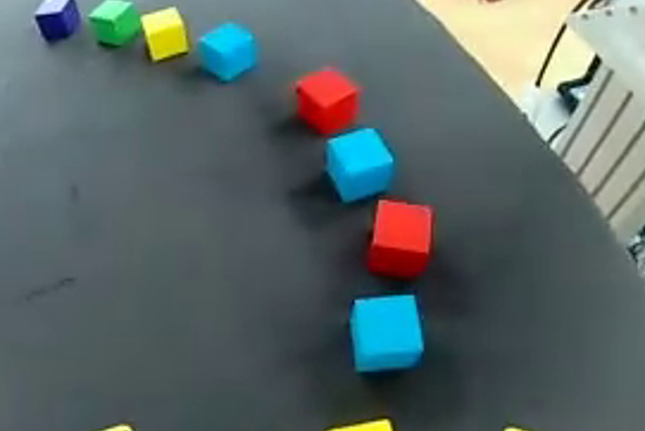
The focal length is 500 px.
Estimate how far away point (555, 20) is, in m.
1.73
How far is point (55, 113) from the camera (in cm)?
35.1
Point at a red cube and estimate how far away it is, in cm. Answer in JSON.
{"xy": [401, 232], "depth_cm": 27.0}
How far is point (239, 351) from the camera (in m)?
0.27
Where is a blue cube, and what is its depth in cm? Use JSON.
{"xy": [384, 325], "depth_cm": 24.3}
